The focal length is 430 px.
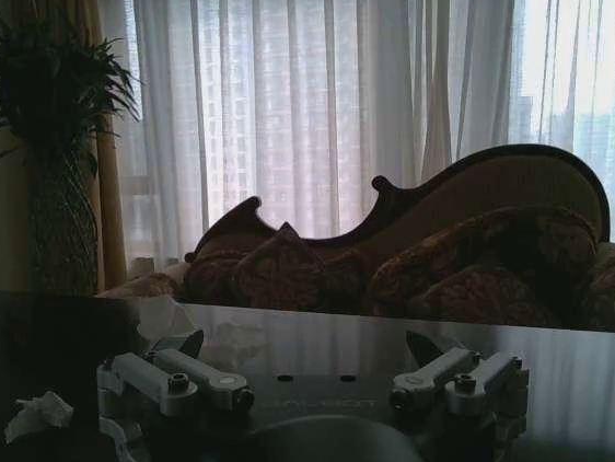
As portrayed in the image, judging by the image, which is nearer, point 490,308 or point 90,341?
point 90,341

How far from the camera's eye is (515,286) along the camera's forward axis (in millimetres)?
1279

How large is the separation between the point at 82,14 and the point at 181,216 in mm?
1286

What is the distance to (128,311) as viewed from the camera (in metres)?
0.58

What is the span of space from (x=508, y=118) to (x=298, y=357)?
208.6cm

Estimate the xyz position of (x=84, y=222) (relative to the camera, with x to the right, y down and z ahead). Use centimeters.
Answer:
(-106.9, -3.9, 199.0)

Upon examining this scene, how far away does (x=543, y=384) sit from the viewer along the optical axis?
355mm

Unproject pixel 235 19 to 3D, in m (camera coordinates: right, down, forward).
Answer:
(-0.398, -1.168, 2.353)

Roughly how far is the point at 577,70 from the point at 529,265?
1.24m

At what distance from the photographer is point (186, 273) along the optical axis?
1.69 metres

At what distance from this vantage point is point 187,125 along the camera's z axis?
8.203 feet

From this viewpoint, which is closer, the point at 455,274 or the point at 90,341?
the point at 90,341

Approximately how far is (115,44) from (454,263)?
233.8 cm

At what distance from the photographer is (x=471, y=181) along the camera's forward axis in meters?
1.61

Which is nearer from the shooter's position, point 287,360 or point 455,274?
point 287,360

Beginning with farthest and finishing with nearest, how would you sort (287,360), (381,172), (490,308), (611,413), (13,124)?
(381,172)
(13,124)
(490,308)
(287,360)
(611,413)

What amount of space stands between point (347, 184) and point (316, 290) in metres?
1.01

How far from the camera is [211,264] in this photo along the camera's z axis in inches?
64.91

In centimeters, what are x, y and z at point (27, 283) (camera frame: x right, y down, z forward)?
(-177.1, 33.0, 259.0)

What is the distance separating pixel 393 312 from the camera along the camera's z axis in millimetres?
1409

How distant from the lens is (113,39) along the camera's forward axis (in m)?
2.54

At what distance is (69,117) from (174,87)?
774mm

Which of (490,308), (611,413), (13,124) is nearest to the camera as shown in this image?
(611,413)
